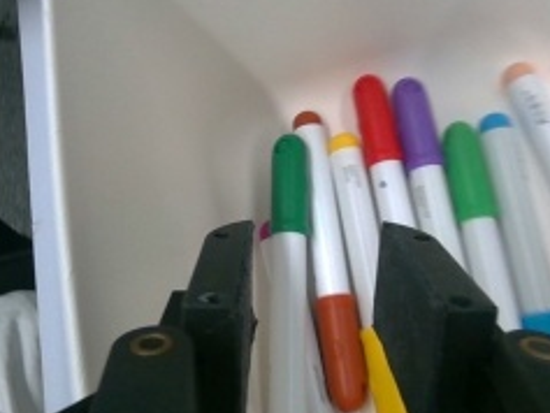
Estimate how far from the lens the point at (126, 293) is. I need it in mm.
The depth is 93 millimeters.

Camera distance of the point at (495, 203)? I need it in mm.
Depth: 210 millimeters.

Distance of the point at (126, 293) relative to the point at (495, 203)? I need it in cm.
Just about 16.8 centimeters.

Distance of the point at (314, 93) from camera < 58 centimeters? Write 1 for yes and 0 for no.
1

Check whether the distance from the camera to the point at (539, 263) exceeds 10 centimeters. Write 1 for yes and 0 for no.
1

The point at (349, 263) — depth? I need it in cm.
Maybe 21.2 centimeters.

